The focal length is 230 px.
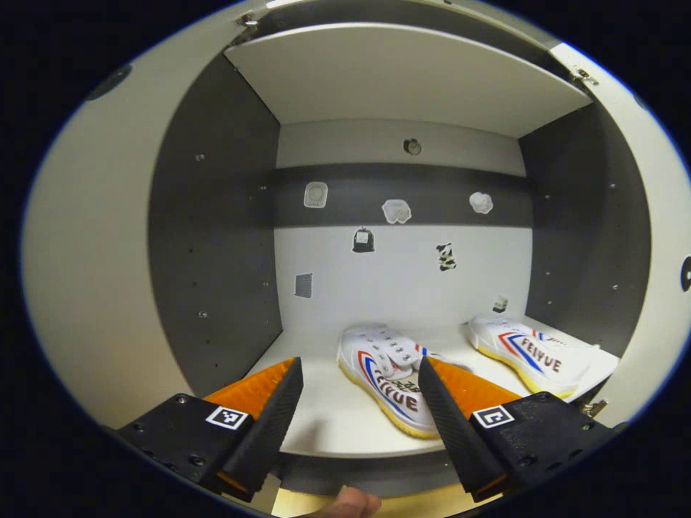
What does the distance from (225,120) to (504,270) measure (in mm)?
486

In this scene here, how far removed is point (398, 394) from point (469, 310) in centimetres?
27.7

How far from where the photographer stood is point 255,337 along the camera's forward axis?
0.277 metres

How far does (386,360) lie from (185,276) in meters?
0.210

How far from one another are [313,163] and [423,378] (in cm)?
36.5

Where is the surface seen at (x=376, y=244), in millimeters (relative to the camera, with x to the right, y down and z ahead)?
(49, -25, 357)

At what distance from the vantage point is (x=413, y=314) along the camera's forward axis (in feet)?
1.203

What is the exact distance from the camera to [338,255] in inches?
14.36

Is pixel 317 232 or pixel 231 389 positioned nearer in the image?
pixel 231 389

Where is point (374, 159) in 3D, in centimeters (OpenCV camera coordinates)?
(4.5, -18.5, 34.2)

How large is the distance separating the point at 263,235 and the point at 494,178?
40.5cm

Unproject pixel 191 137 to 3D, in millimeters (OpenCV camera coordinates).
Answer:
(-133, -117, 135)

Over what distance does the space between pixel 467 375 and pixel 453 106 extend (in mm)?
413

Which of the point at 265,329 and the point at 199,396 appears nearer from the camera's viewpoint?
the point at 199,396

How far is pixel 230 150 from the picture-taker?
0.683 feet

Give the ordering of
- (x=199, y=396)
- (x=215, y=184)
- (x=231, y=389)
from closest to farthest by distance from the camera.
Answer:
1. (x=231, y=389)
2. (x=199, y=396)
3. (x=215, y=184)

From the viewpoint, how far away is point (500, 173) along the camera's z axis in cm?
32.3

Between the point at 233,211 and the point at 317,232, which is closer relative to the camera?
the point at 233,211

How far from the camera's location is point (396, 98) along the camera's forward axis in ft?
0.886

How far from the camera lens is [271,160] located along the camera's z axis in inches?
13.05

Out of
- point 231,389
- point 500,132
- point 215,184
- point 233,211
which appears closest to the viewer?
point 231,389

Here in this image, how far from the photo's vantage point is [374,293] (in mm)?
368

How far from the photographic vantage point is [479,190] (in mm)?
331
